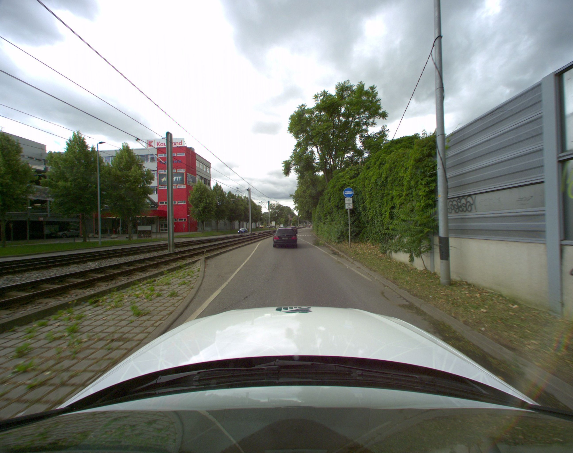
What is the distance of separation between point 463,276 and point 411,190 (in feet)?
8.88

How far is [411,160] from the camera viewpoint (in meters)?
6.01

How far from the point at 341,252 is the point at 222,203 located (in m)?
51.4

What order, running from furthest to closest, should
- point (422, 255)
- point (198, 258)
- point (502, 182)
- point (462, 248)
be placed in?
point (198, 258)
point (422, 255)
point (462, 248)
point (502, 182)

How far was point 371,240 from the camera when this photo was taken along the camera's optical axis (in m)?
11.7

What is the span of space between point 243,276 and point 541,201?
21.3 feet

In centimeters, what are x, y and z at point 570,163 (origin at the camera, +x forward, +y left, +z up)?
(302, -394, 86)

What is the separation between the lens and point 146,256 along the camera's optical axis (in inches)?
442

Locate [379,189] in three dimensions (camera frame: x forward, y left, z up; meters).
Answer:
(8.46, -3.50, 1.41)

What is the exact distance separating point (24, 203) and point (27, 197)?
2.07ft

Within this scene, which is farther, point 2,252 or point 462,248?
point 2,252

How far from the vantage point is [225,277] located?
647cm

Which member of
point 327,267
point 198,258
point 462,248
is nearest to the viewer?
point 462,248

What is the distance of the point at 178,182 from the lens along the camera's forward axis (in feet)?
184

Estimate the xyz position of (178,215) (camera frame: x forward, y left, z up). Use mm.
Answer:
(56010, 29330, 2386)

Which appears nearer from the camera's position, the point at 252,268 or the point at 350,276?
the point at 350,276

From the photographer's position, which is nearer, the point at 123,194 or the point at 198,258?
the point at 198,258

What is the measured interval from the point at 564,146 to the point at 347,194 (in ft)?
31.7

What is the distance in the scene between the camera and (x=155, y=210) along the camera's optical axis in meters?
51.3

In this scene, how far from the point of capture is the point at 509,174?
3.83m

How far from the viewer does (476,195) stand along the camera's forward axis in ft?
15.0

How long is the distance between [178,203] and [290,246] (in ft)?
164

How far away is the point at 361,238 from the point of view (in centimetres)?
1338
